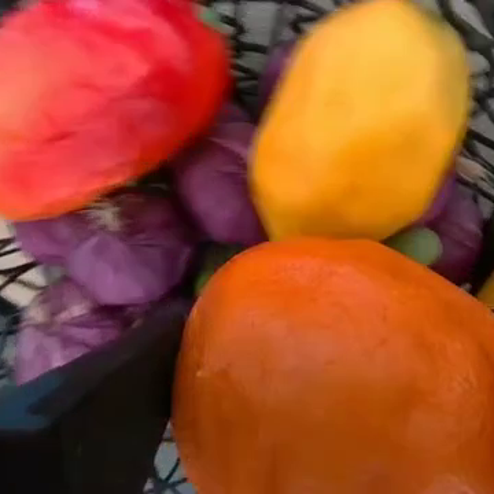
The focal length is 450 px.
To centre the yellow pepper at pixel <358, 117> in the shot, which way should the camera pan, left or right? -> Right
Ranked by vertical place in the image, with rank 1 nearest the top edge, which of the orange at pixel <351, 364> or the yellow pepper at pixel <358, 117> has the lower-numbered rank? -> The yellow pepper
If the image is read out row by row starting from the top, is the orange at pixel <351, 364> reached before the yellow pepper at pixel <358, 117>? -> No
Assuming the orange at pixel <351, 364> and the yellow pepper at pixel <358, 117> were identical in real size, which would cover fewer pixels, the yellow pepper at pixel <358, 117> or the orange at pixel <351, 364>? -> The yellow pepper
